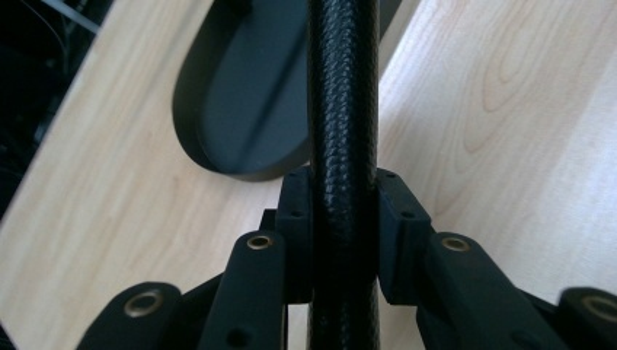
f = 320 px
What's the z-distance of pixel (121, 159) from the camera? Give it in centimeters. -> 33.7 centimetres
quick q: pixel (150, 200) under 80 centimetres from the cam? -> Yes
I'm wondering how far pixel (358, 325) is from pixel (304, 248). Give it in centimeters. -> 2.9 centimetres
